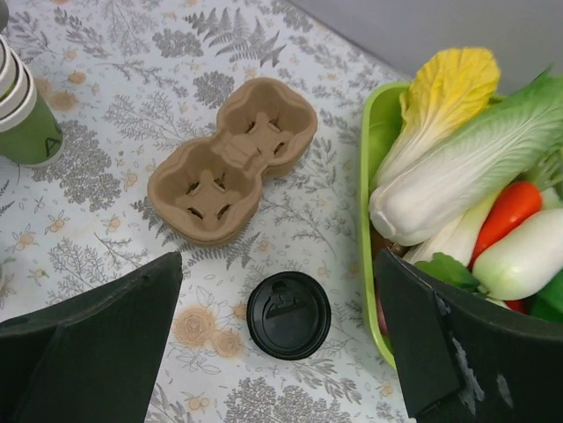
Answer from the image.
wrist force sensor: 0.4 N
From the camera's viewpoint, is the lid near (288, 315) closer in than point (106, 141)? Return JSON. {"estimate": true}
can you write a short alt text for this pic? a robot gripper hovers over a floral tablecloth with a cardboard cup carrier, a black lid, stacked cups and a green bin of vegetables.
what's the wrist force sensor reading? the wrist force sensor reads 0.4 N.
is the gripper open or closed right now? the gripper is open.
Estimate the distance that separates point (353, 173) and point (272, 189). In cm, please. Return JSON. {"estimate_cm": 11.6}
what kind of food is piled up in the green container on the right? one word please vegetables
